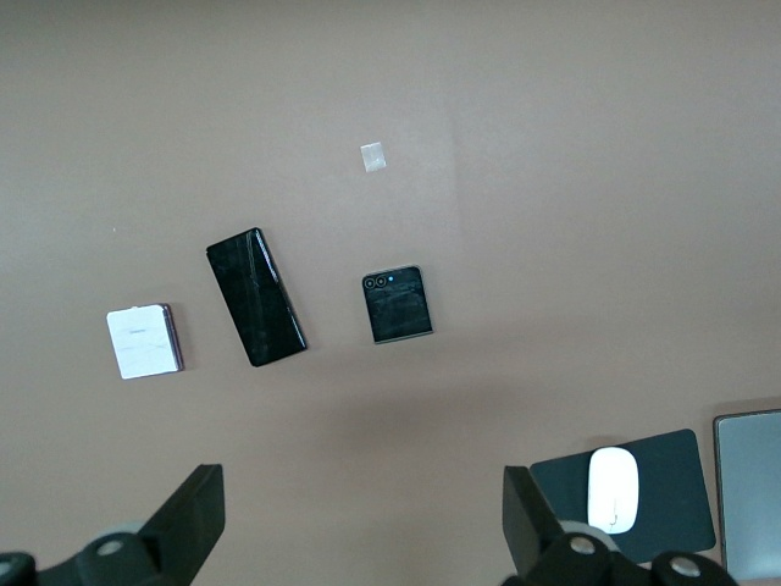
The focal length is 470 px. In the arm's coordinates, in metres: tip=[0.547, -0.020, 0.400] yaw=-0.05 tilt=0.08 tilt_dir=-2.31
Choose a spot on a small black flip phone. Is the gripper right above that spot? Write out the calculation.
Small black flip phone: at (397, 305)
Going straight down, the gripper lands at: (403, 299)
Gap right in the image ≈ -0.008 m
Gap up in the image ≈ -0.007 m
Image right, in the arm's axes = (cos(yaw), sin(yaw)) = (cos(-0.05), sin(-0.05)) = (0.999, -0.050)
Image up, in the arm's axes = (-sin(yaw), cos(yaw)) = (0.050, 0.999)
Move = gap right × image right + gap up × image up = -0.008 × (0.999, -0.050) + (-0.007) × (0.050, 0.999) = (-0.008, -0.007) m
New position = tip + move = (0.547, -0.020) + (-0.008, -0.007) = (0.539, -0.027) m
Distance to move = √((-0.008)² + (-0.007)²) = 0.011 m
Lined up (within 0.02 m)? 0.011 < 0.02, so yes
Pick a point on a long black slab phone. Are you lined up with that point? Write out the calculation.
Long black slab phone: at (256, 297)
Going straight down, the gripper lands at: (403, 299)
Gap right in the image ≈ -0.177 m
Gap up in the image ≈ 0.005 m
Image right, in the arm's axes = (cos(yaw), sin(yaw)) = (cos(-0.05), sin(-0.05)) = (0.999, -0.050)
Image up, in the arm's axes = (-sin(yaw), cos(yaw)) = (0.050, 0.999)
Move = gap right × image right + gap up × image up = -0.177 × (0.999, -0.050) + 0.005 × (0.050, 0.999) = (-0.177, 0.014) m
New position = tip + move = (0.547, -0.020) + (-0.177, 0.014) = (0.370, -0.006) m
Distance to move = √((-0.177)² + 0.014²) = 0.178 m
Lined up (within 0.02 m)? 0.178 ≥ 0.02, so no
